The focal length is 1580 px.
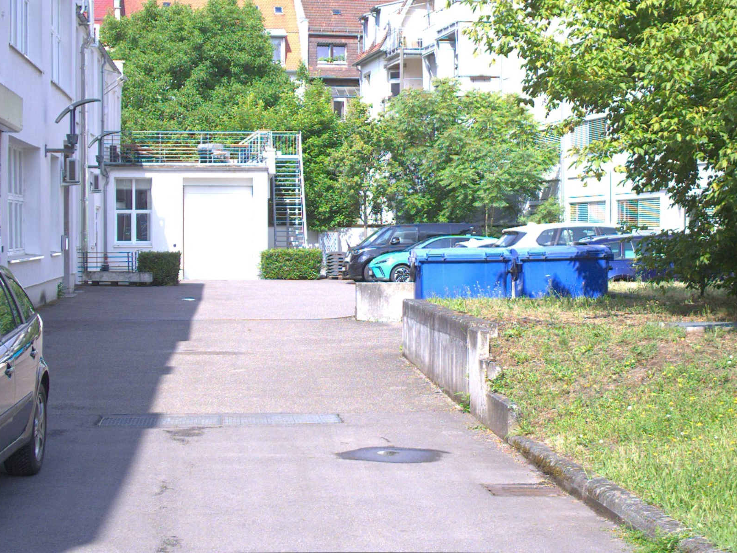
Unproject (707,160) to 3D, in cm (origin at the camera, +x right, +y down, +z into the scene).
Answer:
(316, -107, 1472)

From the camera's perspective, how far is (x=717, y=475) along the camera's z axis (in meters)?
9.65

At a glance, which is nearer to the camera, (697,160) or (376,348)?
(697,160)

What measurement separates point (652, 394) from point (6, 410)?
5863 mm

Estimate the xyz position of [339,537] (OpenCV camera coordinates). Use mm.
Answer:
(-159, 1430, 8723)

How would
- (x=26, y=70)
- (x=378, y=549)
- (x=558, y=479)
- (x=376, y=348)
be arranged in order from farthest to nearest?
(x=26, y=70) → (x=376, y=348) → (x=558, y=479) → (x=378, y=549)

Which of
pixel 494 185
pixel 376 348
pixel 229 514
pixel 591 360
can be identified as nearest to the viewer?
pixel 229 514

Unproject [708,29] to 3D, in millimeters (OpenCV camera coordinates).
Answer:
(3142, -2273, 14618)

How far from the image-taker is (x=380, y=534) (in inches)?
346

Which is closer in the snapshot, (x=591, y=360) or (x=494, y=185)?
(x=591, y=360)

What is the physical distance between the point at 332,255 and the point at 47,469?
43481 millimetres

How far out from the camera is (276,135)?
2617 inches

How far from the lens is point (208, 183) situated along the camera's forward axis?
185 feet

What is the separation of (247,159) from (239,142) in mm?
1844

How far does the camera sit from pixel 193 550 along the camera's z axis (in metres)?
8.13

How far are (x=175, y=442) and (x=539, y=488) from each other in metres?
3.29

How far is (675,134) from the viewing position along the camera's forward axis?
14.0m

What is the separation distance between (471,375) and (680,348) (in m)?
2.08

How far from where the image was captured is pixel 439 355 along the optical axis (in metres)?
17.3

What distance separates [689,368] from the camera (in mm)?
12981

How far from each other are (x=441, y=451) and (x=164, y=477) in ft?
7.96

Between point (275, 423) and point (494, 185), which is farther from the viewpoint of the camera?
point (494, 185)

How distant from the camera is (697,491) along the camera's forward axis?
912 centimetres
